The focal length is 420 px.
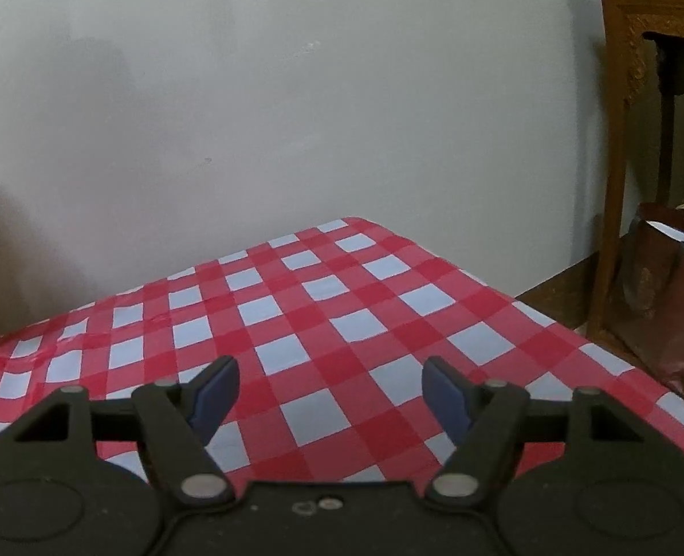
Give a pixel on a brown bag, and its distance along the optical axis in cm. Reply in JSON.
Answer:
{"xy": [680, 298], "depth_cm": 51.7}

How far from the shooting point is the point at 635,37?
1.491 feet

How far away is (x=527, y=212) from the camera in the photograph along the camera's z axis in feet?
2.22

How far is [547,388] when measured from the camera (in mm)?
206

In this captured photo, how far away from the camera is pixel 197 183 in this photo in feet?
1.41

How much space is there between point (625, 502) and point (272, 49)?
472mm

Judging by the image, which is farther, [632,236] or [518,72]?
[632,236]

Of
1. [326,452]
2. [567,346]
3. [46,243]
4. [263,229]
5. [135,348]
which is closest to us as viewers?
[326,452]

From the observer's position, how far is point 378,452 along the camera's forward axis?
0.20 meters

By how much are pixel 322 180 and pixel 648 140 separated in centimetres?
80.0

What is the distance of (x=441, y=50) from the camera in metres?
0.49

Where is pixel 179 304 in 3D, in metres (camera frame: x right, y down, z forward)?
(-0.142, 0.024, 0.356)

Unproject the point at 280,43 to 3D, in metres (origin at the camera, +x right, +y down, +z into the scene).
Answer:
(-0.065, -0.253, 0.410)

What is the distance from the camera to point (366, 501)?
5.6 centimetres

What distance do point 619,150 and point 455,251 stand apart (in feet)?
1.10

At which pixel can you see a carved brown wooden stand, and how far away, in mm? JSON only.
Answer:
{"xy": [617, 151], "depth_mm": 578}

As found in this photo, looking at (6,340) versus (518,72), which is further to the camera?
(518,72)

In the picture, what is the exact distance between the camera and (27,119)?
1.052 ft

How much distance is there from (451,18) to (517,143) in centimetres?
22.5
